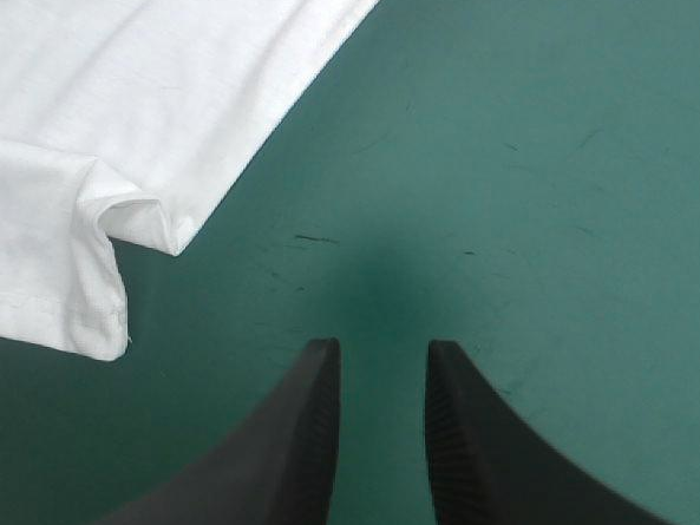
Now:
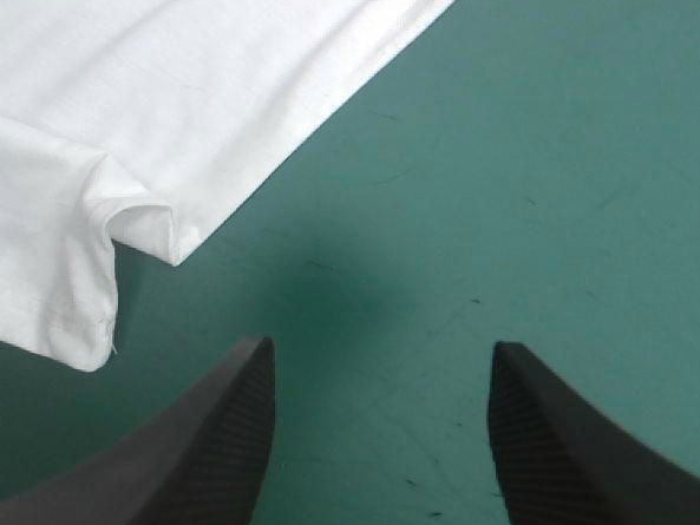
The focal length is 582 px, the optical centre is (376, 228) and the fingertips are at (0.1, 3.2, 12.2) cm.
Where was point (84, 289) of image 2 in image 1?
[93, 285]
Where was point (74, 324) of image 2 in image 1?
[90, 319]
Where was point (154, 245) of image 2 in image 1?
[151, 239]
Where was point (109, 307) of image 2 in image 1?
[117, 299]
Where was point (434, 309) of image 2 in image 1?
[429, 266]
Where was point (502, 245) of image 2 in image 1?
[488, 194]
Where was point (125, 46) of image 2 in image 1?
[104, 59]
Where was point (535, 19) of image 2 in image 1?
out of view
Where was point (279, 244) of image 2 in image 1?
[269, 224]
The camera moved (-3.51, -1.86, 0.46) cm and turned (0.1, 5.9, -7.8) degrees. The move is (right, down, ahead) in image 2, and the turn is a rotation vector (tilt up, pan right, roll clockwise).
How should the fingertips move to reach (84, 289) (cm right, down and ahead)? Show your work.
Match in image 1: (93, 285)
Lens distortion: small
Corrected for the turn = (93, 285) rotated by (-0.1, -5.9, 7.8) degrees = (9, 244)
Disparity in x = 9 − 84 = -75 px
Pixels from centre = 9 − 376 = -367 px
Depth = (focal length × move right − pixels from centre × move ahead) / disparity = (582 × (-3.51) − (-367) × 0.46) / (-75) = (-2042.82 − (-168.82)) / (-75) = -1874 / (-75) = 25.0 cm
Right of the camera = (x − centre x) × depth / focal length = (84 − 376) × 25.0 / 582 = -12.5 cm
Down from the camera = (y − centre y) × depth / focal length = (289 − 228) × 25.0 / 582 = 2.6 cm
Offset = (right, down, depth) − fingertips = (-12.5, 2.6, 25.0) − (0.1, 3.2, 12.2) = (-12.6, -0.6, 12.8) cm
Would the fingertips close on that exact spot? no
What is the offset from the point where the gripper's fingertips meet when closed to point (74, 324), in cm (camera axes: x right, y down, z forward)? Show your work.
Match in image 1: (90, 319)
Lens distortion: small
Corrected for the turn = (90, 319) rotated by (-0.1, -5.9, 7.8) degrees = (1, 279)
Disparity in x = 1 − 74 = -73 px
Pixels from centre = 1 − 376 = -375 px
Depth = (focal length × move right − pixels from centre × move ahead) / disparity = (582 × (-3.51) − (-375) × 0.46) / (-73) = (-2042.82 − (-172.5)) / (-73) = -1870.32 / (-73) = 25.6 cm
Right of the camera ≈ -13.1 cm
Down from the camera ≈ 4.2 cm
Offset = (right, down, depth) − fingertips = (-13.1, 4.2, 25.6) − (0.1, 3.2, 12.2) = (-13.2, 1.0, 13.4) cm
Would the fingertips close on that exact spot? no
